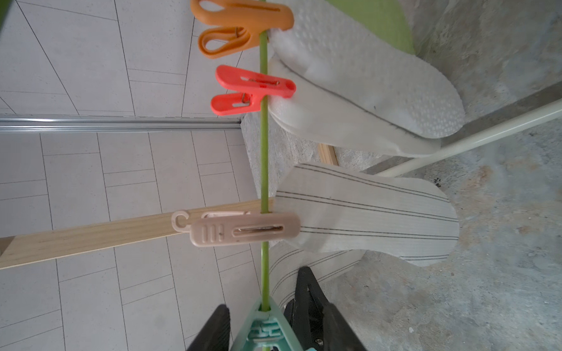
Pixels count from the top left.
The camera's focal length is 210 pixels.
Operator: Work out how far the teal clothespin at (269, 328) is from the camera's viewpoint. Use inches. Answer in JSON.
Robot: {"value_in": 3.7}
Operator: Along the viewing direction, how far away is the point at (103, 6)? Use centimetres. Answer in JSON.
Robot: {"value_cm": 37.6}
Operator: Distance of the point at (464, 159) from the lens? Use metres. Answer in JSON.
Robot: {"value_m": 0.259}
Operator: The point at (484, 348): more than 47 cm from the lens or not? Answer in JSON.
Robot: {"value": false}
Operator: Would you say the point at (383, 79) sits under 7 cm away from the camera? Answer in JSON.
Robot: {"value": false}
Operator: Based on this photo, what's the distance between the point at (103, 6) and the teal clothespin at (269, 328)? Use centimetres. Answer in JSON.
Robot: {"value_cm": 53.3}
